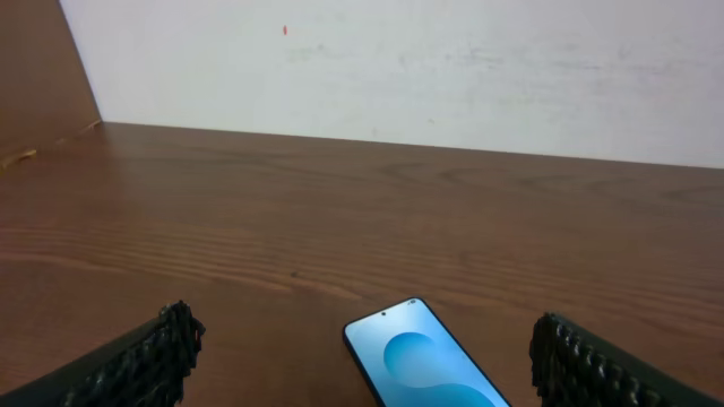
how far to strafe and how far to raise or lower to aim at the phone at (421, 371)
Use mm. A rough figure will do. Just the number. Count right and up as positive.

[40, -144]

How far does the hand have to reach forward to get level with the phone at (421, 371)? Use mm. A rough figure will do. Just the number.

107

